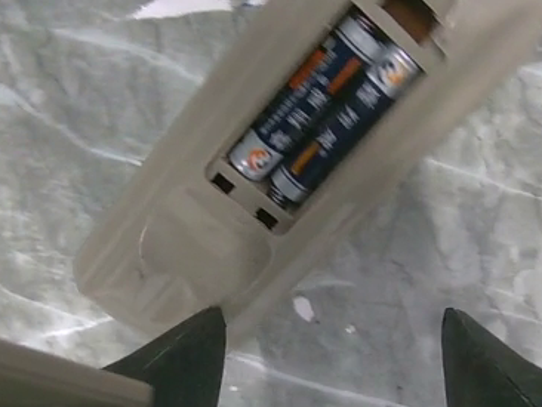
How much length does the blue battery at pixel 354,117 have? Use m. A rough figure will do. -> Approx. 0.04 m
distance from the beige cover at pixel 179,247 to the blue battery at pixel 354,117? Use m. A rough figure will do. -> Approx. 0.05 m
